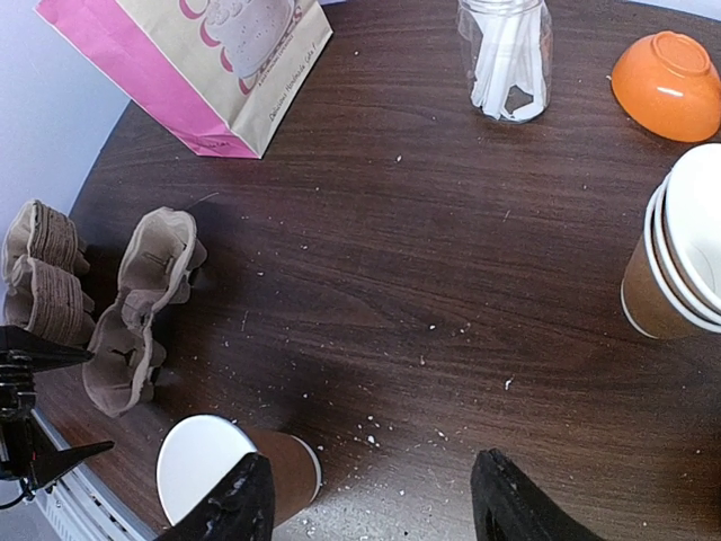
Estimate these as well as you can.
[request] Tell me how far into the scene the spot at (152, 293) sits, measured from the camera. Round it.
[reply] 33 centimetres
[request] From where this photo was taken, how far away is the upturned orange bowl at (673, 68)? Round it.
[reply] 21 centimetres
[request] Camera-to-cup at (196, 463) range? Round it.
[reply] 19 centimetres
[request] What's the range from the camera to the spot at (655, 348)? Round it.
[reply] 21 centimetres
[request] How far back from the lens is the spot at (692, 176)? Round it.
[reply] 13 centimetres
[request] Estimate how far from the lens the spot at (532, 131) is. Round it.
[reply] 29 centimetres
